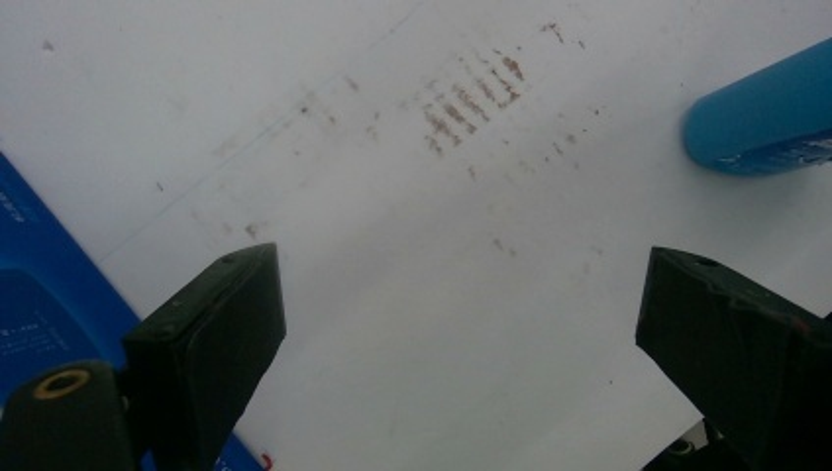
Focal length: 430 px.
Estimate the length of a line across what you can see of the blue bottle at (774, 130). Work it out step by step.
True size ≈ 5.4 cm
Endpoints: (749, 75), (792, 168)
Size in the image = √((792 − 749)² + (168 − 75)²) = 102 px
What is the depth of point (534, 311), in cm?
25.2
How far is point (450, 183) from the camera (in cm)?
25.0
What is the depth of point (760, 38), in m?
0.26
